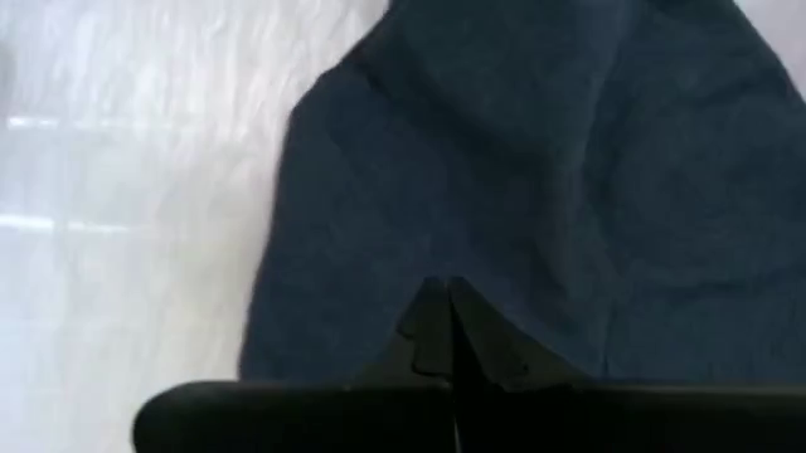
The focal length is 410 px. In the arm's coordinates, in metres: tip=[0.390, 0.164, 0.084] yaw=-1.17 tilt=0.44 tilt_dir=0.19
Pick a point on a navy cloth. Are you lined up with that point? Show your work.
Navy cloth: at (645, 227)
Going straight down, the gripper lands at: (408, 279)
Gap right in the picture ≈ 0.126 m
Gap up in the picture ≈ 0.027 m
Picture right, in the arm's axes = (cos(yaw), sin(yaw)) = (cos(-1.17), sin(-1.17)) = (0.390, -0.921)
Picture up, in the arm's axes = (-sin(yaw), cos(yaw)) = (0.921, 0.390)
Move = gap right × picture right + gap up × picture up = 0.126 × (0.390, -0.921) + 0.027 × (0.921, 0.390) = (0.074, -0.106) m
Target = tip + move = (0.390, 0.164) + (0.074, -0.106) = (0.464, 0.058) m
Distance to move = √(0.074² + (-0.106)²) = 0.129 m
Lined up (within 0.02 m)? 0.129 ≥ 0.02, so no
